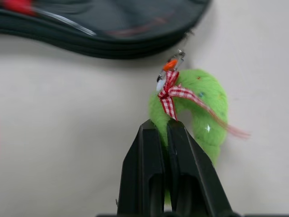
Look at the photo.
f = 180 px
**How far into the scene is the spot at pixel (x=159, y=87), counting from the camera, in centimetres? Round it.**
I'd say 10cm.

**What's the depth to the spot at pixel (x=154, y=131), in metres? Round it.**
0.08m or so.

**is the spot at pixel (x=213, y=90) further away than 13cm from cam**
no

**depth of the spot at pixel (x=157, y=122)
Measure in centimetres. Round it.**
Approximately 9cm.

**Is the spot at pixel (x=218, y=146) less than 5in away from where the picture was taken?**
yes

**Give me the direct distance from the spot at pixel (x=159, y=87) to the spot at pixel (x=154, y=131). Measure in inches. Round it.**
Around 1in.

